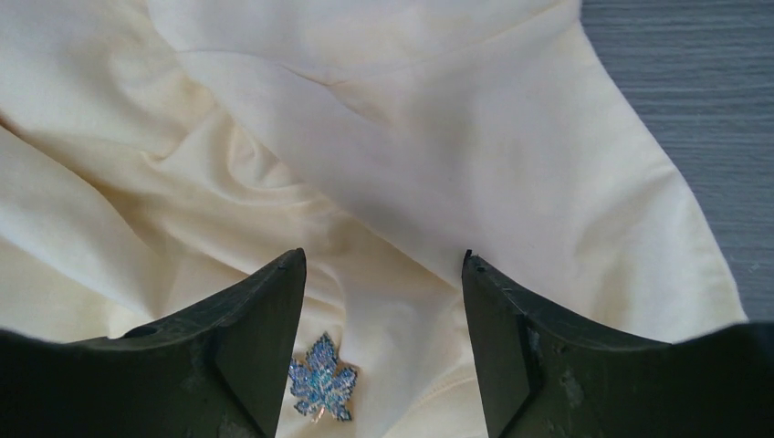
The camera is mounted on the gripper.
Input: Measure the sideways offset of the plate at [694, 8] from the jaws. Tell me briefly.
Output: I don't see a plate.
